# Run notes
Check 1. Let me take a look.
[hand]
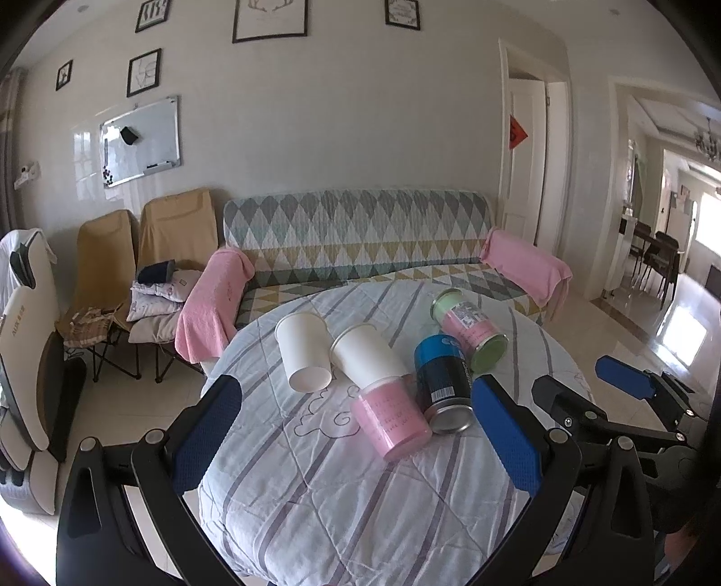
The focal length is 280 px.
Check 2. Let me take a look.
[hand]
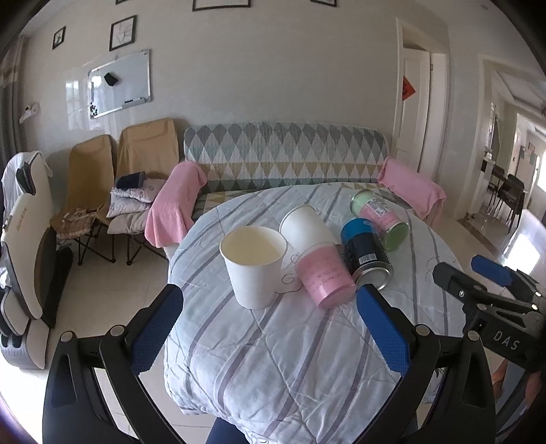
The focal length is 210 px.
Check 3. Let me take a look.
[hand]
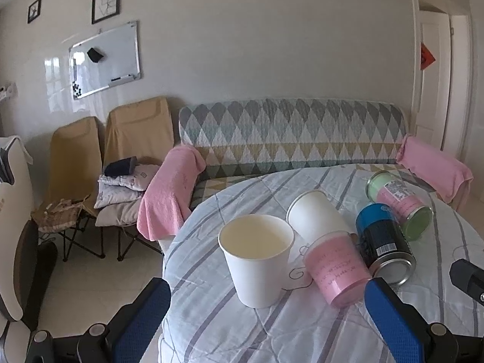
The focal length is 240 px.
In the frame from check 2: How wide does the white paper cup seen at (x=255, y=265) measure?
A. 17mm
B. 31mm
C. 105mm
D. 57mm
D
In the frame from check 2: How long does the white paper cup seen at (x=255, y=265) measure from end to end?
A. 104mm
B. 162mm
A
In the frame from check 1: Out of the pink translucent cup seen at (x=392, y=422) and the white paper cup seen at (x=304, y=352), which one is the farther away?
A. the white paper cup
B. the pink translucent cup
A
